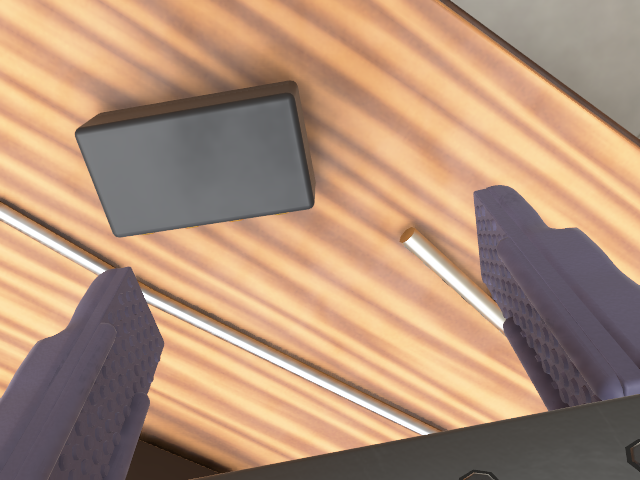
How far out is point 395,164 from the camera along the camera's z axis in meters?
0.248

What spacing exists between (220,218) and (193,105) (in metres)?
0.048

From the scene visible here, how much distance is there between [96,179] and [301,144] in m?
0.086

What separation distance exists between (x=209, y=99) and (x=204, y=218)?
49mm

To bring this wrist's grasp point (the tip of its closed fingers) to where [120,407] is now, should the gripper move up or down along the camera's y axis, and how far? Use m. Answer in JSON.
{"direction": "down", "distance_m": 0.030}

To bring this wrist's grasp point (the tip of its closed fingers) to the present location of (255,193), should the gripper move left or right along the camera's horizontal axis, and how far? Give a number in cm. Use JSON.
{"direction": "left", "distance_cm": 2.4}

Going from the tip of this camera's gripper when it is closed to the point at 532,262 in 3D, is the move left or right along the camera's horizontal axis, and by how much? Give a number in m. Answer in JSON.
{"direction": "right", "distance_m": 0.046}

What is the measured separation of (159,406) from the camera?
1.051 feet

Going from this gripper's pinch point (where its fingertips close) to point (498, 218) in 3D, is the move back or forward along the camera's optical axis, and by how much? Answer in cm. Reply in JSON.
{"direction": "back", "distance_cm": 2.6}

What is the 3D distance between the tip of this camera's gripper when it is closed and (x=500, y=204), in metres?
0.054

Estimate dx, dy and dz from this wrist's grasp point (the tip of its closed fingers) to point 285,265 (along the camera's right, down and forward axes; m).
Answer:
(-0.015, 0.004, 0.121)

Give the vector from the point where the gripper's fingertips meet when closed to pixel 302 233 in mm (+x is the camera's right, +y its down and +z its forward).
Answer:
(-6, -12, 112)

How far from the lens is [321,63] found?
0.228 meters

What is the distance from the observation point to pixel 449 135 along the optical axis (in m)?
0.242

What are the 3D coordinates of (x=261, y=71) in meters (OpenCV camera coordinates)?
(-0.025, -0.071, 0.230)

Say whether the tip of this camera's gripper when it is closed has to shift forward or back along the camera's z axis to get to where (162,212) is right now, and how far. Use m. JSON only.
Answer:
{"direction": "forward", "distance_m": 0.077}

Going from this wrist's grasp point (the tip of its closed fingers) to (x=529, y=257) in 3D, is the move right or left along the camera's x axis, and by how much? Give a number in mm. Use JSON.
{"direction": "right", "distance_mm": 46}

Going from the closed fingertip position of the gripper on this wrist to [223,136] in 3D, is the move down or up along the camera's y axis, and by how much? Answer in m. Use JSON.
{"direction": "up", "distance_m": 0.050}

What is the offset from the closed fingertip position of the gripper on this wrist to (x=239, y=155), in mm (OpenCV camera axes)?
(-29, -43, 65)

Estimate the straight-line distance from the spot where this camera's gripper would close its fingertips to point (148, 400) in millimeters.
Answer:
54
